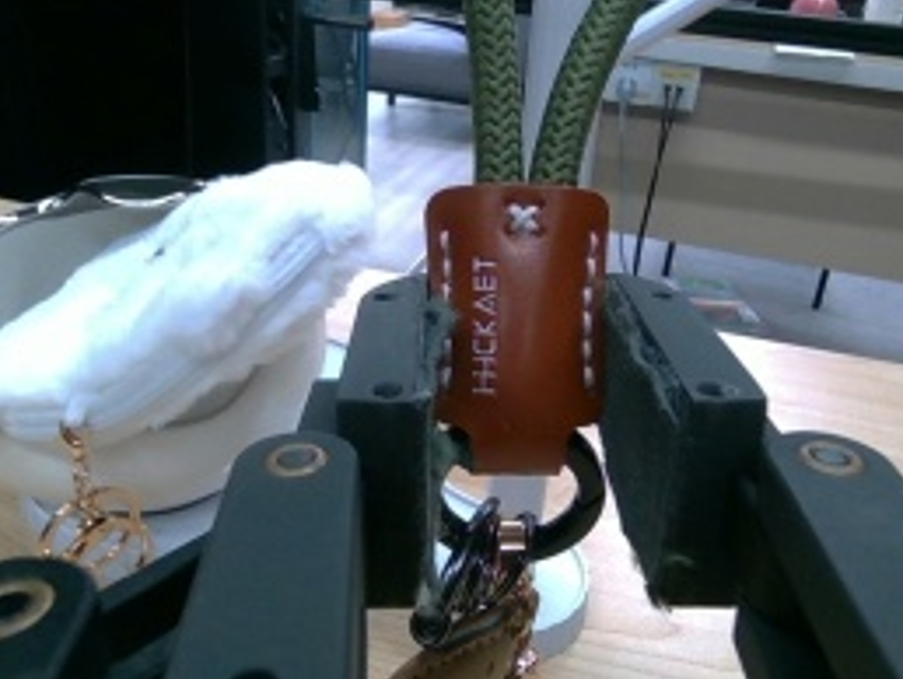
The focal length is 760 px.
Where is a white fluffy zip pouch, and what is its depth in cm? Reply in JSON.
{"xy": [162, 358], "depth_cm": 20.2}
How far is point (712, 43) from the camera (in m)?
1.325
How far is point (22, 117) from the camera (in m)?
1.228
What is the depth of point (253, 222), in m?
0.221
